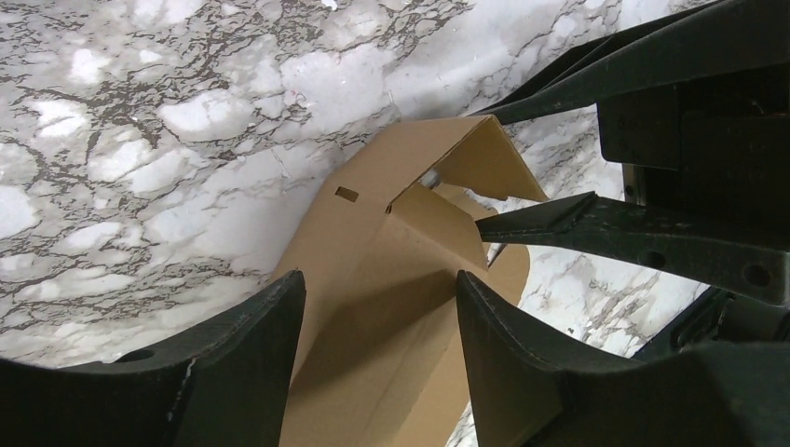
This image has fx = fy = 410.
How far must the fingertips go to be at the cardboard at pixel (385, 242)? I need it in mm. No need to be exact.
17
